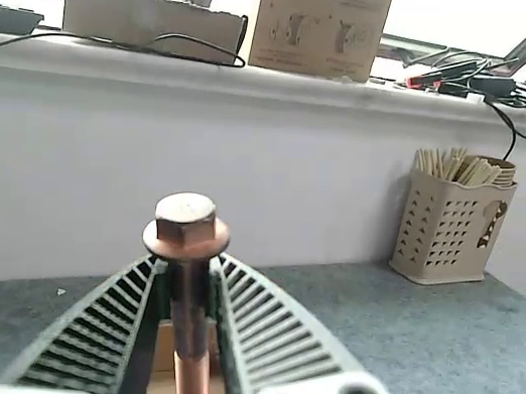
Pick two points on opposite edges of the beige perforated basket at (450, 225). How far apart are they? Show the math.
Actual size ≈ 14.5 cm
Edges: (403, 216), (494, 239)
Apparent size = √((494 - 403)² + (239 - 216)²) = 94 px
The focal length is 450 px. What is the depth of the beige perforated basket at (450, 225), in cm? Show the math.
Depth = focal length · actual size / apparent size = 450 · 14.5 / 94 = 69.4 cm
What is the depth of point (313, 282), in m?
0.628
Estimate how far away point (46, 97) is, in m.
0.469
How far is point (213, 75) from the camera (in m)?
0.493
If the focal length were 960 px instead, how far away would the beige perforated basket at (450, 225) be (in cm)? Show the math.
Depth = focal length · actual size / apparent size = 960 · 14.5 / 94 = 148.1 cm
